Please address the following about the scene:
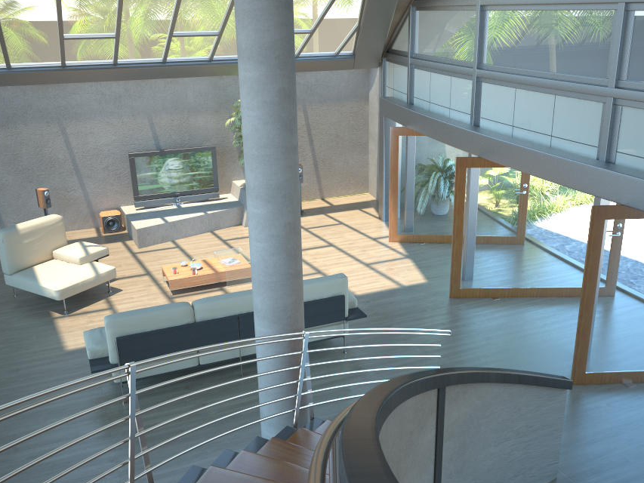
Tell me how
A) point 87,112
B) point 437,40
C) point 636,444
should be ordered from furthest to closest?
1. point 87,112
2. point 437,40
3. point 636,444

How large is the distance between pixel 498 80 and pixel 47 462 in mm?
6606

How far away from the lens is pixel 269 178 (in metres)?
4.58

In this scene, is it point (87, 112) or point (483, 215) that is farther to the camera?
point (87, 112)

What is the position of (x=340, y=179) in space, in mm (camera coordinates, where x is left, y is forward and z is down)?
(-405, 14286, -1309)

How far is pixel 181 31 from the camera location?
1020cm

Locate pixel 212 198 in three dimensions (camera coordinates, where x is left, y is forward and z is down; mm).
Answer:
(2119, 13093, -825)

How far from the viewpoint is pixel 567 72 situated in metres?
7.21

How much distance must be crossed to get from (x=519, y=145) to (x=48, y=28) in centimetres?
653

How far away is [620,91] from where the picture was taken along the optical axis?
6.47 meters

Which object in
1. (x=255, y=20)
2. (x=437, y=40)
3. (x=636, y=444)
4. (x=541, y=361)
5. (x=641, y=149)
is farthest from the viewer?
(x=437, y=40)

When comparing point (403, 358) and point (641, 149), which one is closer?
point (641, 149)

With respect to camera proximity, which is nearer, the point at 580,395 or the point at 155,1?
the point at 580,395

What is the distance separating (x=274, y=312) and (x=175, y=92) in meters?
8.57

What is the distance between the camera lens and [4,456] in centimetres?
613

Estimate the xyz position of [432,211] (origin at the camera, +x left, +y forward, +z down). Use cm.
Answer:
(-186, 1126, -50)

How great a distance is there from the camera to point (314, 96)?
13.5 meters

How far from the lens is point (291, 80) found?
4.46 meters

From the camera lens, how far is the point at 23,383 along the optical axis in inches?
290

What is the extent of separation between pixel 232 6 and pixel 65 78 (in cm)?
308

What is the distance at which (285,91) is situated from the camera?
14.6 ft

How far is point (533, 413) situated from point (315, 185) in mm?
9509

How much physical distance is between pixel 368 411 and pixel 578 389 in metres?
5.52
